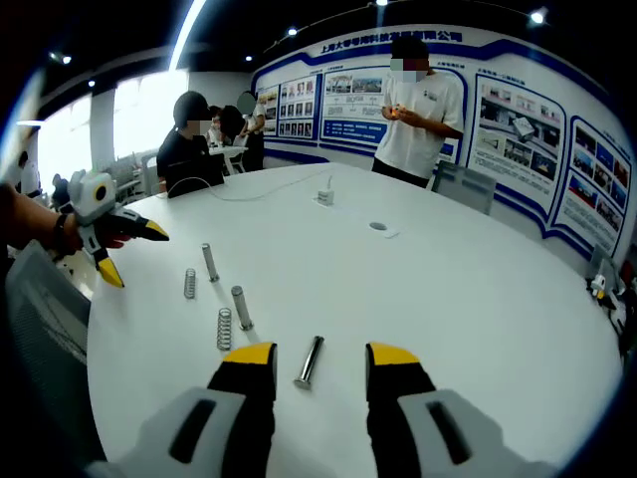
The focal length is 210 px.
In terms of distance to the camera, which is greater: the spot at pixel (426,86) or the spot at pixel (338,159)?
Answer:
the spot at pixel (338,159)
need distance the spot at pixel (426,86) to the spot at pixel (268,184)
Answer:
104.2 cm
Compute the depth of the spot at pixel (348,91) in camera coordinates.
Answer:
211.8 cm
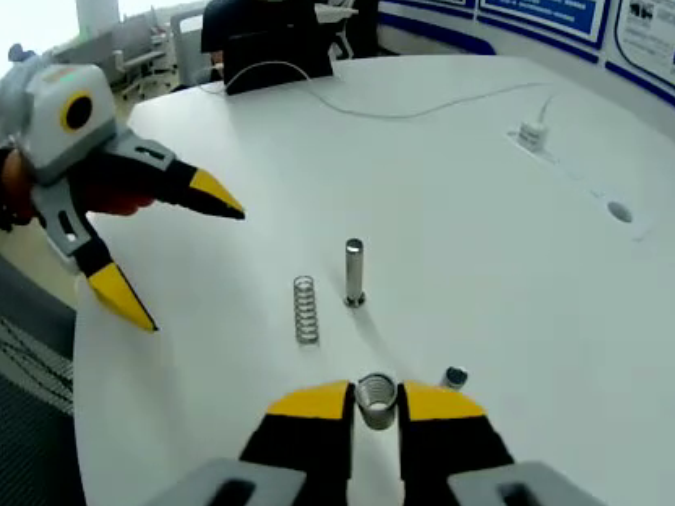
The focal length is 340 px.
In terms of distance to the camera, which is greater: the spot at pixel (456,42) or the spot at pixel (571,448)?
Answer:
the spot at pixel (456,42)
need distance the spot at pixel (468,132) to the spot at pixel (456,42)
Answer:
285.7 cm
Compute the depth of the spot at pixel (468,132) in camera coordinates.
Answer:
45.8 cm
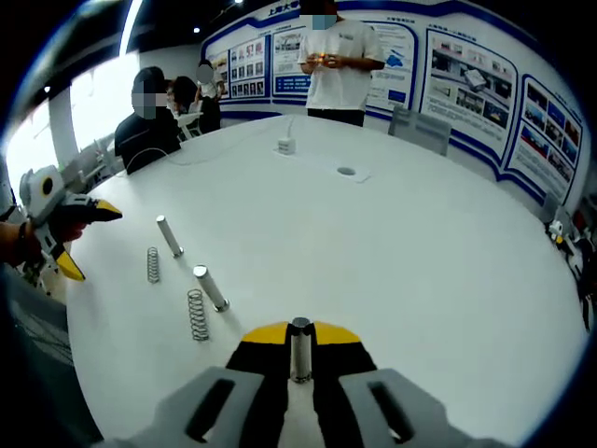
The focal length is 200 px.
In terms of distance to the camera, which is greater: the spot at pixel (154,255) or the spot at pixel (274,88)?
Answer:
the spot at pixel (274,88)
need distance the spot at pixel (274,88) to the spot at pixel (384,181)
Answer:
278.4 cm
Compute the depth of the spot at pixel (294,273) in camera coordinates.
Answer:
20.7 cm
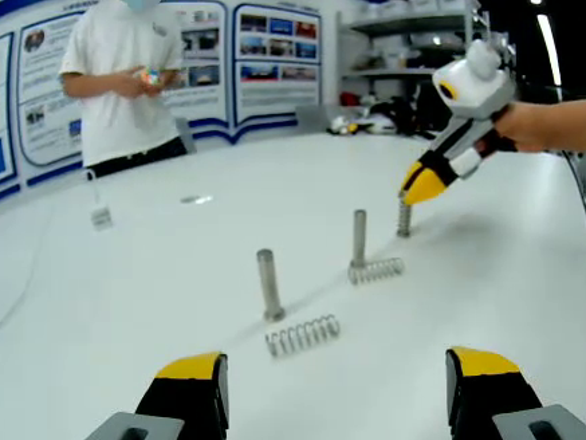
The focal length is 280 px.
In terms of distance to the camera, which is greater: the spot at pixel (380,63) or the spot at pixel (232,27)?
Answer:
the spot at pixel (380,63)
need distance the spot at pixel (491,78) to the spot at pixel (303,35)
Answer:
267.5 cm
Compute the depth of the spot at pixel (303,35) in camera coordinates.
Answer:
232.9 cm
